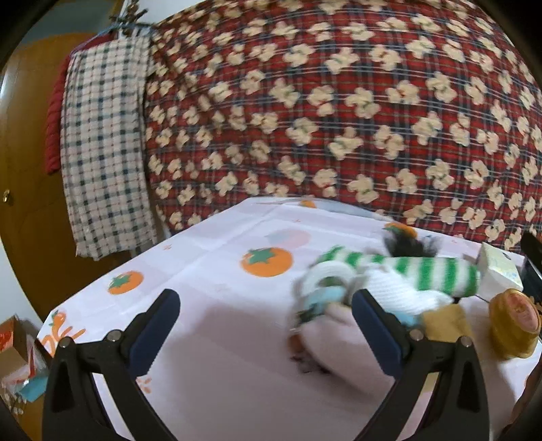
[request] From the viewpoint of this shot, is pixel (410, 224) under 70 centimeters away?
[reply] yep
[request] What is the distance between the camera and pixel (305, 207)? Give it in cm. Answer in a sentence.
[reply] From where the picture was taken, pixel (305, 207) is about 54.3 centimeters away.
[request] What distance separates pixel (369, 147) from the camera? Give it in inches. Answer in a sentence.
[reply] In camera coordinates, pixel (369, 147) has a depth of 15.5 inches.
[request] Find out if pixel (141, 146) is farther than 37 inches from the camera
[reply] nope
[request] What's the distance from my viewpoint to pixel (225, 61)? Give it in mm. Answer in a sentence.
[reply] Pixel (225, 61) is at a depth of 450 millimeters.
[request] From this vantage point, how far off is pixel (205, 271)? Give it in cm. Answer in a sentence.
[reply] The camera sees pixel (205, 271) at a depth of 29.3 centimeters.
